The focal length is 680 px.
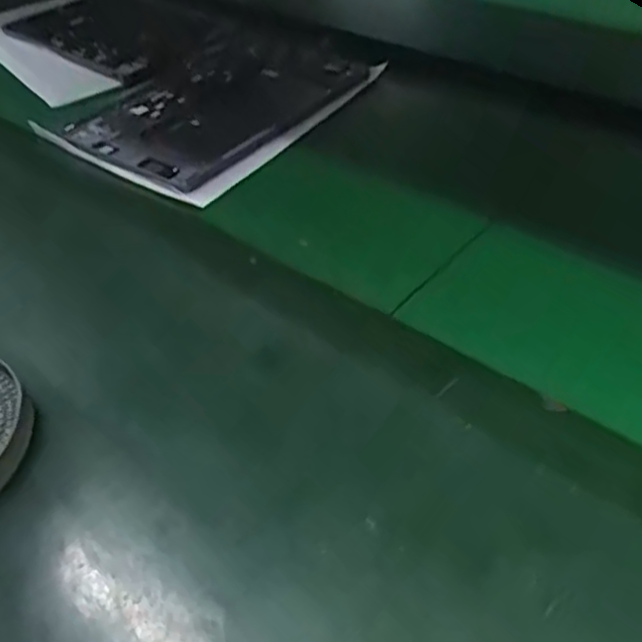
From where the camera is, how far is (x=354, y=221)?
1.606 ft

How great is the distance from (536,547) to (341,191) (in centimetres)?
30.5

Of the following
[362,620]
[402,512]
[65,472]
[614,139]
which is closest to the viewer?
[362,620]

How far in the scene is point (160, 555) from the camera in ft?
1.007

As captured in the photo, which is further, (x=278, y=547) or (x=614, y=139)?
(x=614, y=139)

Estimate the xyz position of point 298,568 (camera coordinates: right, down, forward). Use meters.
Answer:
(-0.010, 0.108, 0.297)

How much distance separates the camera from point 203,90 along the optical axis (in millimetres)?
659

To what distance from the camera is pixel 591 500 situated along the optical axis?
11.97 inches

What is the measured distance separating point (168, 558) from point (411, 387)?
14.6 cm

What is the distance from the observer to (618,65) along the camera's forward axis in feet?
3.744

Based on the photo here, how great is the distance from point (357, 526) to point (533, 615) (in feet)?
0.266

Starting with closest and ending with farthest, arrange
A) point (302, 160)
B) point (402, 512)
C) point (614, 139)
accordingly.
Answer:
point (402, 512) < point (302, 160) < point (614, 139)

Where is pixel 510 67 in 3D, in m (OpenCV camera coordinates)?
(0.304, -0.405, 1.085)

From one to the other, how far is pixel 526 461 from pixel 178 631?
17.3cm

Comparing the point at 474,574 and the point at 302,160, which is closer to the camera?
the point at 474,574

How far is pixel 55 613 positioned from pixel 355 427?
0.159 m

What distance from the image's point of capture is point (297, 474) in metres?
0.327

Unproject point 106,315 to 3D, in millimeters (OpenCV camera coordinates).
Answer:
(-140, -4, 441)

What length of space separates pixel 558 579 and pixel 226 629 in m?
0.138

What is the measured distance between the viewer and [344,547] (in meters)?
0.300

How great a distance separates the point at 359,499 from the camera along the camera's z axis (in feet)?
1.033

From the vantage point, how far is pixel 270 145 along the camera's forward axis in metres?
0.563

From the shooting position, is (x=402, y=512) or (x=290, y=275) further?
(x=290, y=275)
